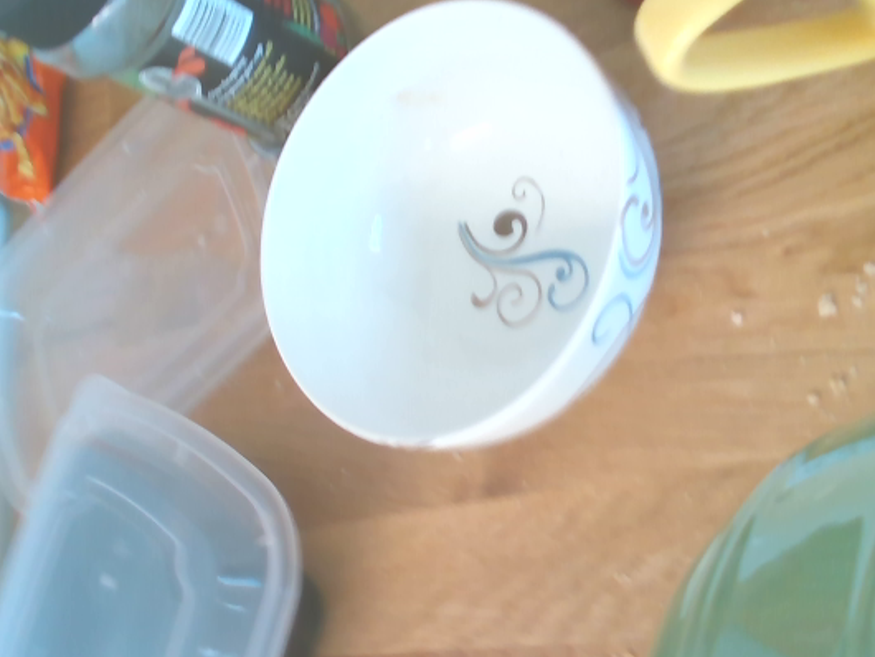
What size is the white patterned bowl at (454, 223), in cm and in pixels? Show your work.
Actual size ≈ 13.7 cm
Edges: (286, 365), (621, 99)
Size in the image = sqrt((621 - 286)^2 + (365 - 99)^2) = 428 px
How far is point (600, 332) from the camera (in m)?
0.28
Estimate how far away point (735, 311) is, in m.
0.31
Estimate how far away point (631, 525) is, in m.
0.32
